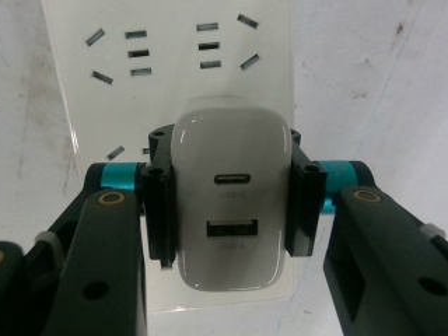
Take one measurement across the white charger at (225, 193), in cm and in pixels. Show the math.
True span: about 3.2 cm
Edge pixels: (177, 193), (287, 193)
Apparent span = 287 - 177 = 110 px
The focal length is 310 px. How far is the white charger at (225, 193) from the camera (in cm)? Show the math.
Distance from the camera = focal length * true span / apparent span = 310 * 3.2 / 110 = 9.0 cm
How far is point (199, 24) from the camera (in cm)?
10.6
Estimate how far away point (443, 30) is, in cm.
13.6
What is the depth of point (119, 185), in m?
0.08
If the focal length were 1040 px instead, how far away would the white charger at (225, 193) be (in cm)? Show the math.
Distance from the camera = focal length * true span / apparent span = 1040 * 3.2 / 110 = 30.3 cm
